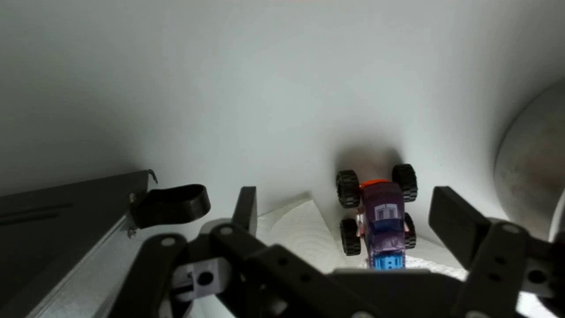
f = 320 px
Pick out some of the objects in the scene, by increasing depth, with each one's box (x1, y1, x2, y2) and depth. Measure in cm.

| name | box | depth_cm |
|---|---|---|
| purple toy monster truck | [336, 164, 418, 269] | 21.1 |
| white paper towel | [257, 200, 554, 318] | 25.4 |

